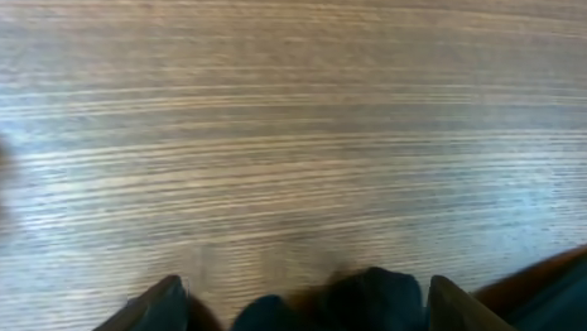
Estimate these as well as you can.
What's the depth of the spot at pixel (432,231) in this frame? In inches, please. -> 8.0
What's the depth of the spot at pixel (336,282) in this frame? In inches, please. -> 7.6
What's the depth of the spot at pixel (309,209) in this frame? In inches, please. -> 7.6
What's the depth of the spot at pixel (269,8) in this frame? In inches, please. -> 7.7
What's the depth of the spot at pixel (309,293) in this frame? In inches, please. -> 7.5
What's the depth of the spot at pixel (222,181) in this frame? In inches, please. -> 7.4
